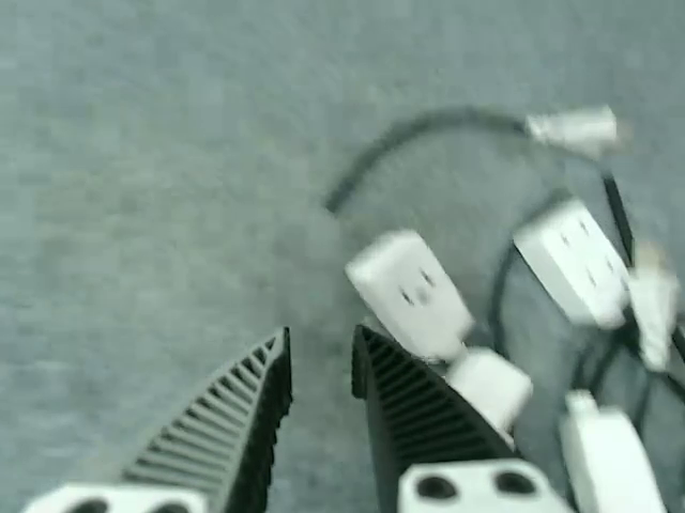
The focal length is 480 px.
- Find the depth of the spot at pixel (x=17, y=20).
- Approx. 24.3 cm.
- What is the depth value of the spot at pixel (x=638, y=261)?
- Approx. 23.0 cm.
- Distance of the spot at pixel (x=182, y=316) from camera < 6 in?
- No.
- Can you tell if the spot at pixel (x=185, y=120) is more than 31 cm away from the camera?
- No.
